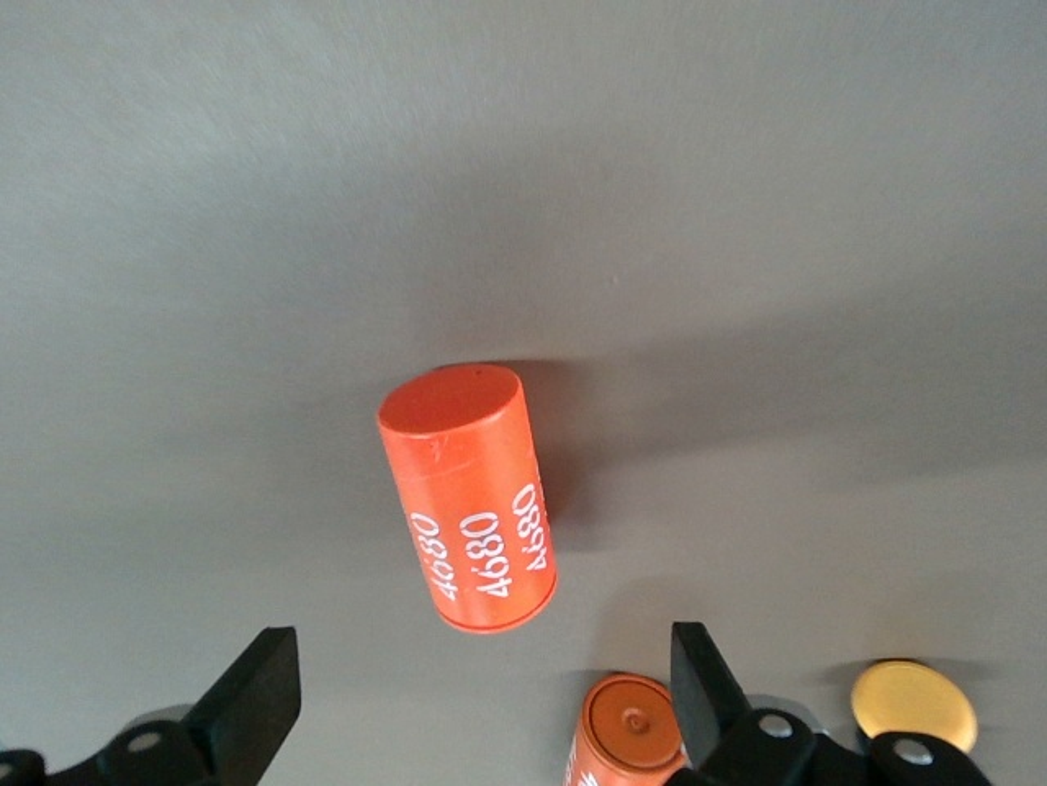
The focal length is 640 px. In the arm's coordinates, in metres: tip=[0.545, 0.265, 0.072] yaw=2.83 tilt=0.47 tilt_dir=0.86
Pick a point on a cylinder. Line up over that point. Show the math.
Cylinder: at (471, 498)
Going straight down, the gripper lands at: (521, 530)
Offset right in the picture ≈ -0.014 m
Offset up in the picture ≈ 0.017 m
Picture right, in the arm's axes = (cos(yaw), sin(yaw)) = (cos(2.83), sin(2.83)) = (-0.952, 0.307)
Picture up, in the arm's axes = (-sin(yaw), cos(yaw)) = (-0.307, -0.952)
Move = offset right × picture right + offset up × picture up = -0.014 × (-0.952, 0.307) + 0.017 × (-0.307, -0.952) = (0.008, -0.020) m
Goal = tip + move = (0.545, 0.265) + (0.008, -0.020) = (0.553, 0.245) m
Length of the move = √(0.008² + (-0.020)²) = 0.022 m
Lined up already (within 0.02 m)? 0.022 ≥ 0.02, so no
